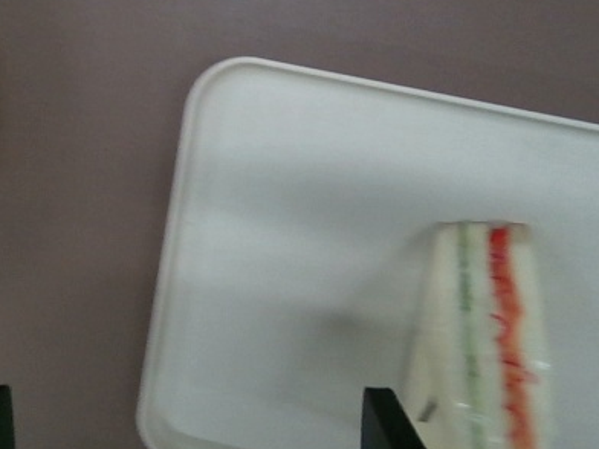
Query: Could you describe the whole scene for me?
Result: A white tray with rounded corners sits on a dark brownish surface, running off the right side of the view. A wedge-shaped sandwich with red and green layers rests in it, and dark gripper tips poke in at the bottom edge.
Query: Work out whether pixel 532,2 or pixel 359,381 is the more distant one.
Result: pixel 359,381
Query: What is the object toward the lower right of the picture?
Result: It looks like a wedge-shaped sandwich on white bread, with green and red filling showing.
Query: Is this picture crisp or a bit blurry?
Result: A bit blurry, with soft details.
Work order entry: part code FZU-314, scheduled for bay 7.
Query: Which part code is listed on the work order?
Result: FZU-314
